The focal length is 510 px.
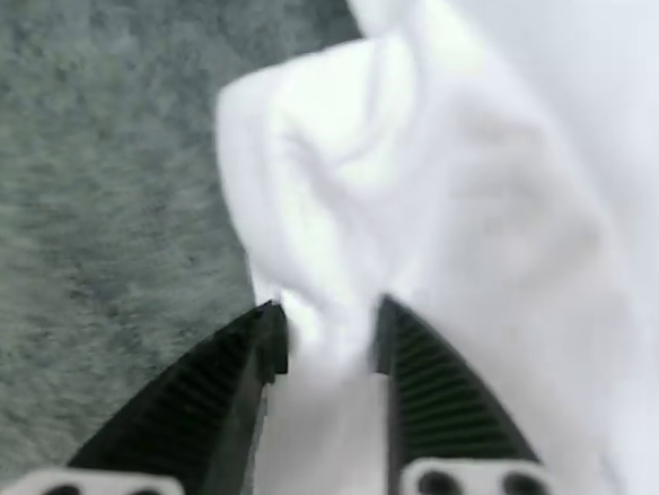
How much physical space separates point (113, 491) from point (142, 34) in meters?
0.08

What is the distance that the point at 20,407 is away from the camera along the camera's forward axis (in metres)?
0.13

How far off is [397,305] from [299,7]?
6.7cm

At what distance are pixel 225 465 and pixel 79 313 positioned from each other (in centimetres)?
5.6

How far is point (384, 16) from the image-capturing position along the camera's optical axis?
0.09 metres

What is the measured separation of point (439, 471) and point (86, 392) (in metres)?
0.10

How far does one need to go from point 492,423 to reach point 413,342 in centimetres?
2.6

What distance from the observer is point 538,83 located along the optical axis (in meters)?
0.10

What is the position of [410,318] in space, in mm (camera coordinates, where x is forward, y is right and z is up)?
(120, 19, -16)

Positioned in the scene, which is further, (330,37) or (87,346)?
(87,346)

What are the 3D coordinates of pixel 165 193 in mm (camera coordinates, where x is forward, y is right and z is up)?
(107, -35, 11)

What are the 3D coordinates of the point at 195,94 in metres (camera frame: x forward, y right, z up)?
(0.099, -0.026, 0.030)

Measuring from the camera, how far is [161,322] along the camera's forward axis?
12.2cm

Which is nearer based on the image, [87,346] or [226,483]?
[226,483]

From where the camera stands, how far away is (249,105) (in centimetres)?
9.9

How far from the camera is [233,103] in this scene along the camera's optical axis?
10.0 centimetres

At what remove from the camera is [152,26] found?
9.3 centimetres

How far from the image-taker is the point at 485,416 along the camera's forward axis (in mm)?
93

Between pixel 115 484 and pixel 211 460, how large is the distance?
1.5cm

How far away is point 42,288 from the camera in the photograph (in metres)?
0.12
